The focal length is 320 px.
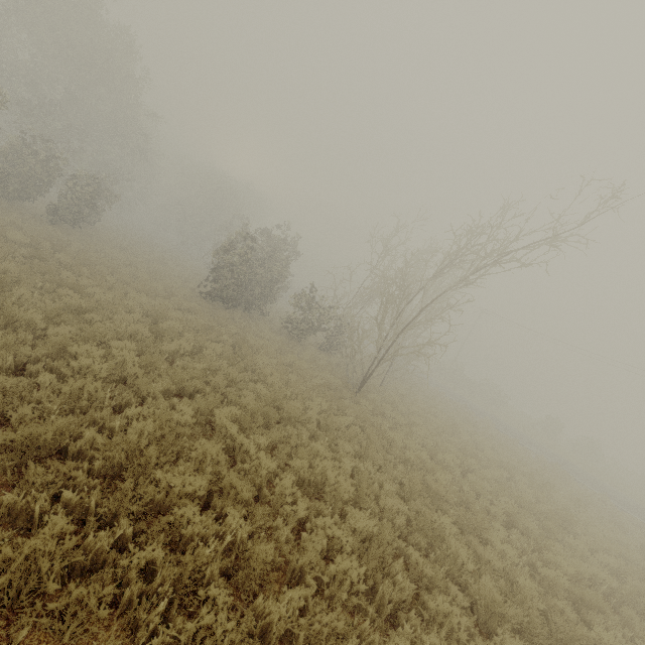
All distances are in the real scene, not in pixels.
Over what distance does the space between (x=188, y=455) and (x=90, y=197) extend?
20682 mm

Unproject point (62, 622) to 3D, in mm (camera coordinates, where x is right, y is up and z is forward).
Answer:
(-2491, -2878, 3096)

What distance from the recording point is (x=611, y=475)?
30469 millimetres

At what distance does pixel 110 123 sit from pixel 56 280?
93.3 feet

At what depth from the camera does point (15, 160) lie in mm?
18969

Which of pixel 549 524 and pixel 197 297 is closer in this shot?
pixel 549 524

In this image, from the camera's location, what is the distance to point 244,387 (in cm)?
998

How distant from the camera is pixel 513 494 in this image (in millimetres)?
11367

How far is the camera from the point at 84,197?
19.5m

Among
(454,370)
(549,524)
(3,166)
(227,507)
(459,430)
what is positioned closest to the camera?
(227,507)

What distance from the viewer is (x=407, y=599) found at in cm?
497

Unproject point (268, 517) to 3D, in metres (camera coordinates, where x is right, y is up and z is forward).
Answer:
(-0.94, -3.40, 5.62)

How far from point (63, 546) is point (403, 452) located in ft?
29.5

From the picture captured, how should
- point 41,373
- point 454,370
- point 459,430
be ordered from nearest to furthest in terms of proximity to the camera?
1. point 41,373
2. point 459,430
3. point 454,370

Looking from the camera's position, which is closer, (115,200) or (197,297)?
(197,297)

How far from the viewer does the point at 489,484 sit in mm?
11664

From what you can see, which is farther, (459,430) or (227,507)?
(459,430)

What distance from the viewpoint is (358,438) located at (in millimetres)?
10477

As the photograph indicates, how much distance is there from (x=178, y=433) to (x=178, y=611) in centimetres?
326

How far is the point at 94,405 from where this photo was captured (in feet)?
19.2
